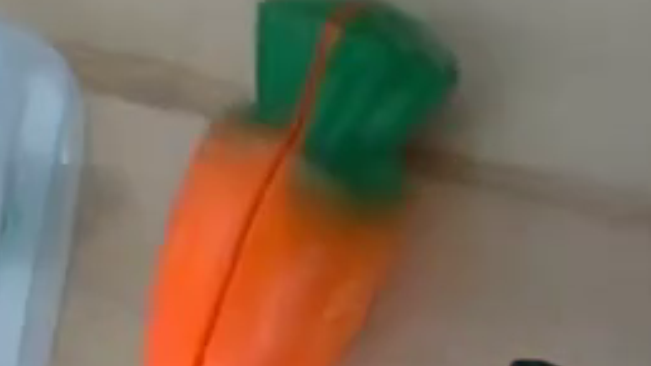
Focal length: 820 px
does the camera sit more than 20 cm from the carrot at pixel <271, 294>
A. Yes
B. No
B
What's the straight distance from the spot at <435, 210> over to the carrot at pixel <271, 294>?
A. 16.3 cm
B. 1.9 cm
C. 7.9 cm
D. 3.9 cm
D
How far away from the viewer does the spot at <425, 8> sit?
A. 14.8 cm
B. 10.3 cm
A
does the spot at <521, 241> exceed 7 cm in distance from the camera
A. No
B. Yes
B
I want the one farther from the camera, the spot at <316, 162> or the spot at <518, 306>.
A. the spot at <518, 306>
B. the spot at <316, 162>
A
